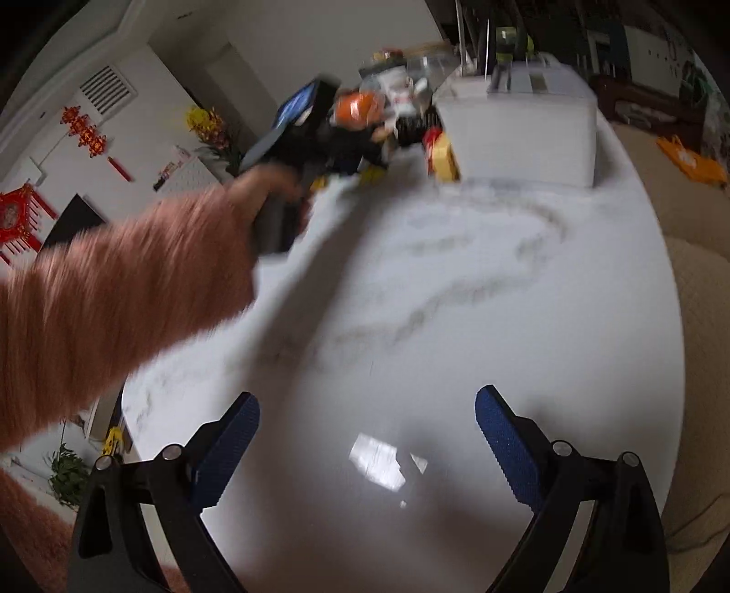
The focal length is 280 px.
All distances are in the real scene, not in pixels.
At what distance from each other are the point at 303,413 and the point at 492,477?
0.508ft

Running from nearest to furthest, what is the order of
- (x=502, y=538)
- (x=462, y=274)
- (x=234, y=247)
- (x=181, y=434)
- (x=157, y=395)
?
(x=502, y=538)
(x=234, y=247)
(x=462, y=274)
(x=181, y=434)
(x=157, y=395)

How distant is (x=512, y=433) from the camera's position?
0.08 metres

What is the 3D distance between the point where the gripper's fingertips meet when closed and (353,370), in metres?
0.10

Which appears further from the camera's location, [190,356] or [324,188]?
[324,188]

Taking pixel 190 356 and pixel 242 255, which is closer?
pixel 242 255

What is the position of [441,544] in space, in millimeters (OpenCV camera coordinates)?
(47, 143, 128)

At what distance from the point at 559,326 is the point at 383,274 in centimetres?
16.3

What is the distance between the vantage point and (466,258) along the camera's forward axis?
0.23 m

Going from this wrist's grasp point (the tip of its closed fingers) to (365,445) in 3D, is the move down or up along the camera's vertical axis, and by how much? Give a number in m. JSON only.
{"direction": "down", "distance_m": 0.057}

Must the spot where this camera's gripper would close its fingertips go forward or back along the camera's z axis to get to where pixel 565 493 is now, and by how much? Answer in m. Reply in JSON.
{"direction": "back", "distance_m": 0.081}

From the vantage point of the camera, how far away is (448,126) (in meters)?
0.23

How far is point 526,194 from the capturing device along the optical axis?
241mm

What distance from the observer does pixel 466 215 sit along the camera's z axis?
260 mm

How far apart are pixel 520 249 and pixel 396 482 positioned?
21.0cm

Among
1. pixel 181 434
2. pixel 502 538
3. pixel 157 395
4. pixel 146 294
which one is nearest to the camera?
pixel 502 538

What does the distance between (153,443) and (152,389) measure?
10.1 cm

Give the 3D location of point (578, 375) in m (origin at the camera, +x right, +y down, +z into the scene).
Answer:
(0.141, 0.040, 0.145)

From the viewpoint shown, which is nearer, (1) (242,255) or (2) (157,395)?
(1) (242,255)

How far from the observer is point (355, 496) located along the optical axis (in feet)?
0.55

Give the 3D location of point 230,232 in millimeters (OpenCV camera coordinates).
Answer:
(-107, -65, 193)

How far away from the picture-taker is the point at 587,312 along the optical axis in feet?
0.53

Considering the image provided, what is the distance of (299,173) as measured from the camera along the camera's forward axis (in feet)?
0.78

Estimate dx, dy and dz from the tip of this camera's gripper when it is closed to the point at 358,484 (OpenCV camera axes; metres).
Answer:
(-0.007, 0.082, 0.043)

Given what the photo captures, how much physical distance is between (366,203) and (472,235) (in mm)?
156

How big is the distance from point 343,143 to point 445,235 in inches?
5.43

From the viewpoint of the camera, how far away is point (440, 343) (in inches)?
8.04
